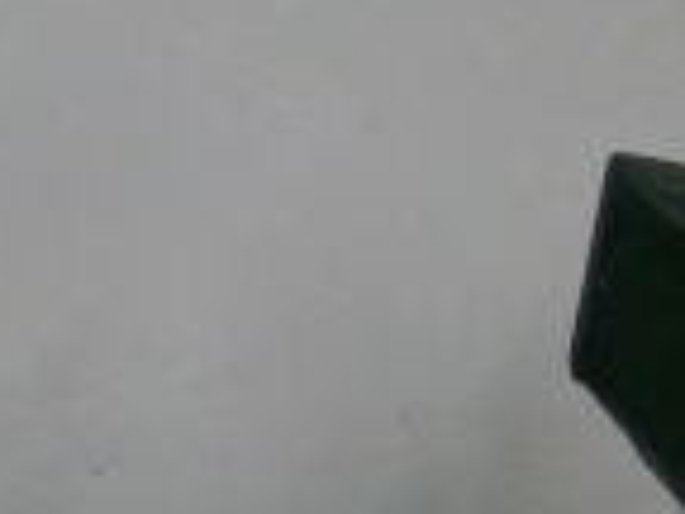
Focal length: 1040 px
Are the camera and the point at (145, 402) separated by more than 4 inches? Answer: yes
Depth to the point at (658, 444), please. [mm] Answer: Roughly 100 millimetres from the viewpoint.
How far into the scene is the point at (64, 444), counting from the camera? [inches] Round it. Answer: The depth is 6 inches.
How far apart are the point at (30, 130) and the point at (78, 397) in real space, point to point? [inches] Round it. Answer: My estimate is 3 inches.
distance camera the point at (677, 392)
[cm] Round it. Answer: Its depth is about 10 centimetres.
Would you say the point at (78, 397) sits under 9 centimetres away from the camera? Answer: no
